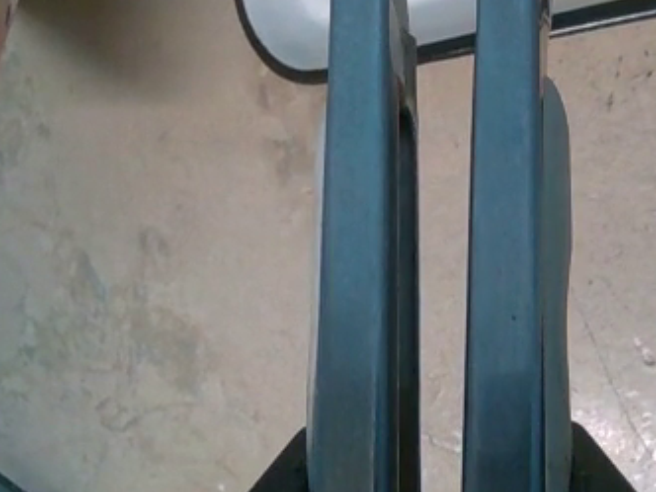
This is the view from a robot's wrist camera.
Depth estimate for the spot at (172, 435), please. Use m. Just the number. 0.436
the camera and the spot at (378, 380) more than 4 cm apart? Yes
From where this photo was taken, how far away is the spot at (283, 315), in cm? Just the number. 34.5
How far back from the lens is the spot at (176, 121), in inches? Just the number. 15.1
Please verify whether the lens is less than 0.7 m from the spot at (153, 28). Yes
